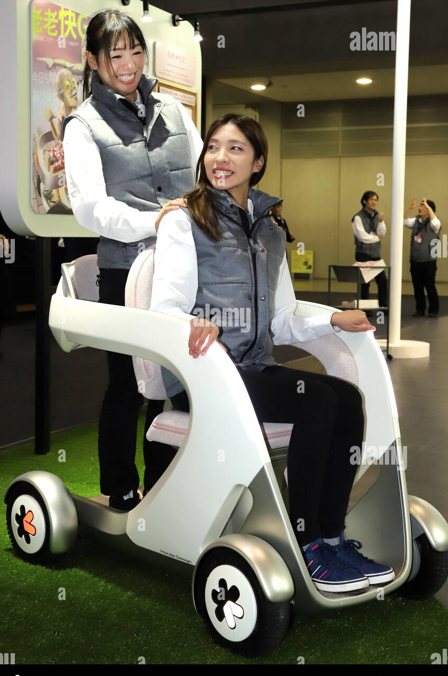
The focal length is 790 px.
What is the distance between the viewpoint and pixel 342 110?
1348cm

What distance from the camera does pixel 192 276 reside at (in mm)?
1926

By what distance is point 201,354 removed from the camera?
174 cm

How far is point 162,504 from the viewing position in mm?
1903

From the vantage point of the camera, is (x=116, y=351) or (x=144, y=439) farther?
(x=144, y=439)

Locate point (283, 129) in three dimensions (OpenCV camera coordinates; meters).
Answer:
(1.04, -3.66, 13.87)

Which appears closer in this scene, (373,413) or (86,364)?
(373,413)

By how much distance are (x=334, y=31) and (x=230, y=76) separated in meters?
1.98

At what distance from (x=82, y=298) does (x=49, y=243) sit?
1034 mm

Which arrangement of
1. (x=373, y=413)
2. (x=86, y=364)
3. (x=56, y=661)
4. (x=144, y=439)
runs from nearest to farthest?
(x=56, y=661)
(x=373, y=413)
(x=144, y=439)
(x=86, y=364)

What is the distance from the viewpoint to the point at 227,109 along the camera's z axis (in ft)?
41.9

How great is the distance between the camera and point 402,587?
2.03 meters

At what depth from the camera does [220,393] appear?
1.73m

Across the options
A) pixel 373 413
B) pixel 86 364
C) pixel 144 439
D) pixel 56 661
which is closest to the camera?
pixel 56 661

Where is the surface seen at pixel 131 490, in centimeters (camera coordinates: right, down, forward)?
(-26, 43, 224)

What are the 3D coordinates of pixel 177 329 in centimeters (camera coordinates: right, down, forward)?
(-11, -2, 179)

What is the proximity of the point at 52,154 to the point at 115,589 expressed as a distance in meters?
1.88

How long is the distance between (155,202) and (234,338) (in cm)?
55

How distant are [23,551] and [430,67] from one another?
9808 millimetres

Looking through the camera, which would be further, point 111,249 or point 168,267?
point 111,249

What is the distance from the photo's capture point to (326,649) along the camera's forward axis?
1765 millimetres

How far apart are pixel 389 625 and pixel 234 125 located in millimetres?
1269

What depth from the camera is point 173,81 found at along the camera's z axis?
4078 millimetres
